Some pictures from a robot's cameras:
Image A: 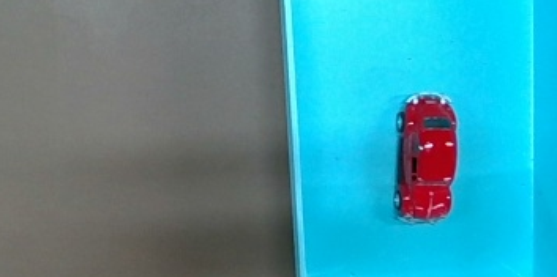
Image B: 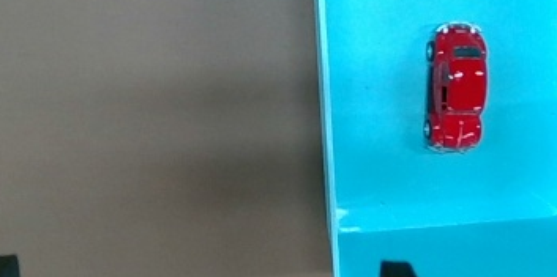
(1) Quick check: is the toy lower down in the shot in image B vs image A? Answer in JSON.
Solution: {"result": "no"}
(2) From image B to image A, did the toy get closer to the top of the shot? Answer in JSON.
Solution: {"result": "no"}
